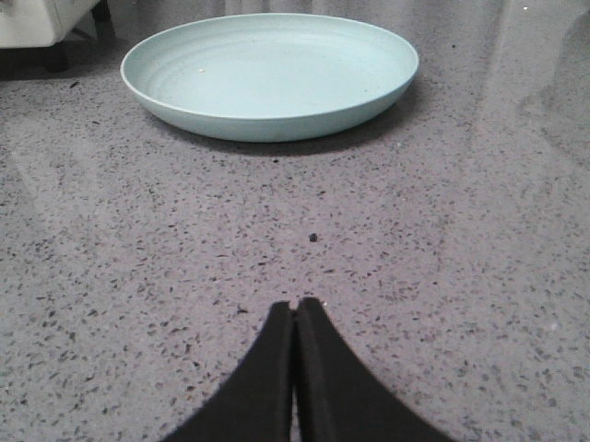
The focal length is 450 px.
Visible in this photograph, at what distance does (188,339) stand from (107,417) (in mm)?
34

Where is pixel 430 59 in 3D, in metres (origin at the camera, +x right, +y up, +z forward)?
(0.108, 0.126, 0.375)

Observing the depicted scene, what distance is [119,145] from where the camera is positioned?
0.268 metres

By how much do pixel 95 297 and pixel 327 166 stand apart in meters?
0.131

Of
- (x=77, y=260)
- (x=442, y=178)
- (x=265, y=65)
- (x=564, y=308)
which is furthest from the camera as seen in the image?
(x=265, y=65)

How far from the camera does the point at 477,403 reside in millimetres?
139

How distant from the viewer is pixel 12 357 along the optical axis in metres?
0.153

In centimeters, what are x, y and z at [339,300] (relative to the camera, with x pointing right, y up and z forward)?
(1.6, -3.4, 17.1)

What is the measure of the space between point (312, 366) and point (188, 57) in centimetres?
32.4

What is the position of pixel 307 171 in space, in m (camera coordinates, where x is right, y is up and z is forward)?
(0.005, 0.021, 0.242)

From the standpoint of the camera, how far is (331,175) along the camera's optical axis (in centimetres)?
23.9

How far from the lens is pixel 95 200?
224mm

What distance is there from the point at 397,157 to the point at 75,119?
207mm

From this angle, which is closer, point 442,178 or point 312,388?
point 312,388

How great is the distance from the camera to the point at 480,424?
0.134 m

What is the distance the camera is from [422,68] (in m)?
0.358

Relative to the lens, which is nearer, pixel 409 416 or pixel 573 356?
pixel 409 416

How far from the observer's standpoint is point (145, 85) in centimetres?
30.3

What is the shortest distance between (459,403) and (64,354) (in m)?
0.130

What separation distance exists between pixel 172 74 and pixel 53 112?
8.5cm

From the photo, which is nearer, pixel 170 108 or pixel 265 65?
pixel 170 108

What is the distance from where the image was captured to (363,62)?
1.140 ft

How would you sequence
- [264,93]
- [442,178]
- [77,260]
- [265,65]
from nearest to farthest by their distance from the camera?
[77,260], [442,178], [264,93], [265,65]
